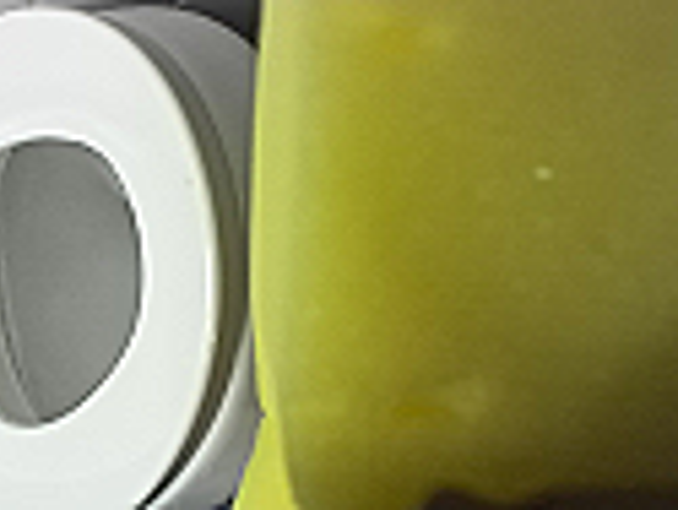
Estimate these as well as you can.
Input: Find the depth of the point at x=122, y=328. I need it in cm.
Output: I'd estimate 51.4 cm.
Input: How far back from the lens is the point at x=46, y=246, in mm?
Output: Depth: 488 mm.
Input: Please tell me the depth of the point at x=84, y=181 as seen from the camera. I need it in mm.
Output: It's about 501 mm away.
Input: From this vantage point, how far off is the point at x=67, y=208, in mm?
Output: I'd estimate 496 mm.
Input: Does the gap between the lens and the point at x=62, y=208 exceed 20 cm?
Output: Yes.
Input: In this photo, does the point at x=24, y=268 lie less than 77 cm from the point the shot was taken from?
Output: Yes.
